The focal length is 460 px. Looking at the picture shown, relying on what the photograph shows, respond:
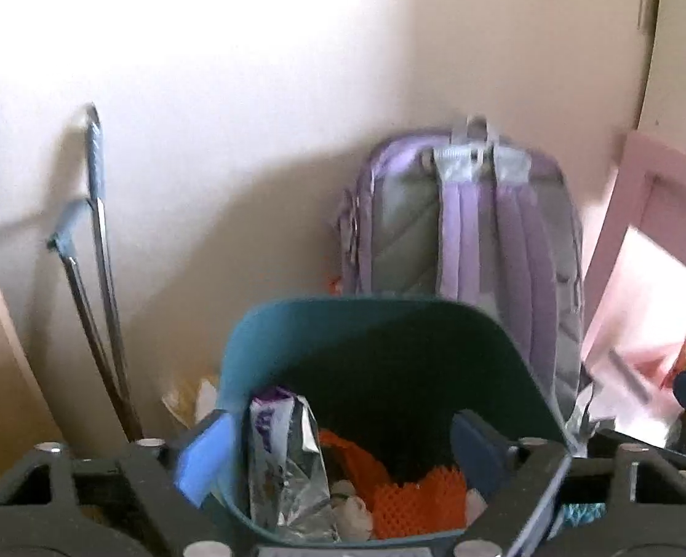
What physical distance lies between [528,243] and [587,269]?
297 mm

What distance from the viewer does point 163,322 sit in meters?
0.65

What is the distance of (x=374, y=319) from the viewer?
1.320ft

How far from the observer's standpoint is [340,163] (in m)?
0.58

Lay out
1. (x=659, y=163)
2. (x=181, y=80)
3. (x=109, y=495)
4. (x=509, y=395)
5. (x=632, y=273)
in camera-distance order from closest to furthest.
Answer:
(x=109, y=495) → (x=509, y=395) → (x=181, y=80) → (x=659, y=163) → (x=632, y=273)

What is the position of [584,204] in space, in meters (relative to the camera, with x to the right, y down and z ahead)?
(0.407, -0.130, 0.698)

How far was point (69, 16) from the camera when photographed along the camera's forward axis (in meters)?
0.40

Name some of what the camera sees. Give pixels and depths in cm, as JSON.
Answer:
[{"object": "purple backpack", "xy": [470, 230], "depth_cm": 52.7}, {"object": "teal bin", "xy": [280, 341], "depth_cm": 39.0}]

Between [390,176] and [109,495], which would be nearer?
[109,495]

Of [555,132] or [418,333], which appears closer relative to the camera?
[418,333]

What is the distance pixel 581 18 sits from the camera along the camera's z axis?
0.53 m

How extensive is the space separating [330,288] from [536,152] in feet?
1.16

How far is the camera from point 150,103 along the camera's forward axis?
0.49 meters

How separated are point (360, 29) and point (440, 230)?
10.30 inches

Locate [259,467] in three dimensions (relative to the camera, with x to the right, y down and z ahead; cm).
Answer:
(-7.0, 15.8, 35.8)

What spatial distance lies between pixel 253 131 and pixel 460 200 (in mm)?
262

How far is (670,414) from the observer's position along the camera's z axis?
0.78 m

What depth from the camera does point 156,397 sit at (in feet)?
2.33
